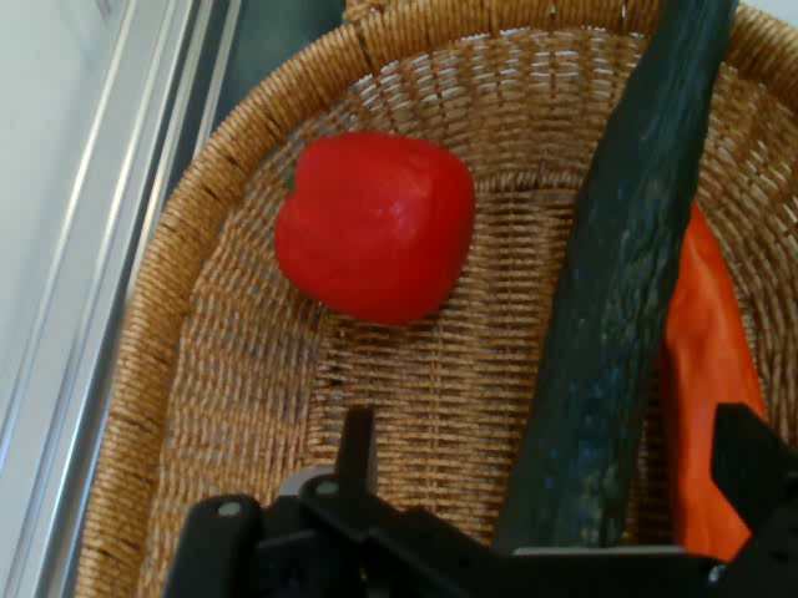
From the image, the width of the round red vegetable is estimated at 7 cm.
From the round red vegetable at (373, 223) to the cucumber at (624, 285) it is 9 cm.
